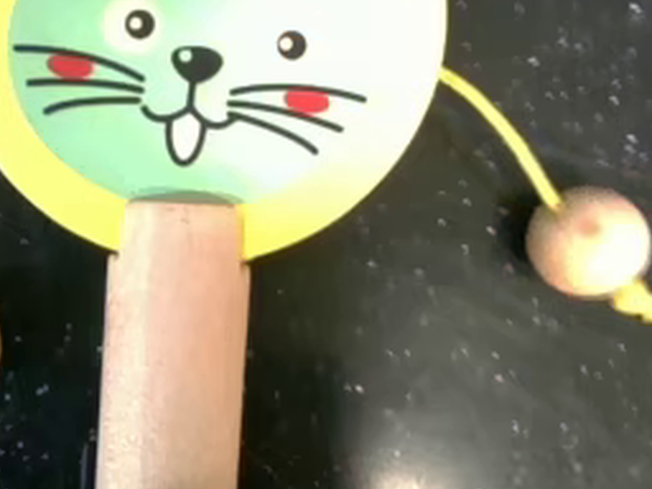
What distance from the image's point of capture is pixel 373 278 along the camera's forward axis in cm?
10.2

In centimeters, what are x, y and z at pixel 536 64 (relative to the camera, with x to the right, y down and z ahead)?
(2.4, -2.1, 10.4)

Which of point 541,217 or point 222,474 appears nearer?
point 222,474

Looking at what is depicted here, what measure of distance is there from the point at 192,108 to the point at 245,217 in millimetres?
11

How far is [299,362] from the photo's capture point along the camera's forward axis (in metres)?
0.100

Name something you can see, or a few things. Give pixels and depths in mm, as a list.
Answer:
- rattle drum [192,39]: 76 mm

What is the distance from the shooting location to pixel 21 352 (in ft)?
0.305

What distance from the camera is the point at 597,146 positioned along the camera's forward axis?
0.106 metres

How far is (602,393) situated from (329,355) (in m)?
0.033

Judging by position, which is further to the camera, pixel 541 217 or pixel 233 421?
pixel 541 217

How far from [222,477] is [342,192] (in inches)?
1.14

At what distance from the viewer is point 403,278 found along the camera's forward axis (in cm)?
10.2

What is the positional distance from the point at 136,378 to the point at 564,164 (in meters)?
0.058

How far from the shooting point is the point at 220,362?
0.076 meters

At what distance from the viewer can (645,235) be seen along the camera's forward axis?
100 millimetres

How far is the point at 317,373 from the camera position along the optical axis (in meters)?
0.101

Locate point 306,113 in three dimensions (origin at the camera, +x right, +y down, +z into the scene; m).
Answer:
(-0.002, -0.012, 0.079)
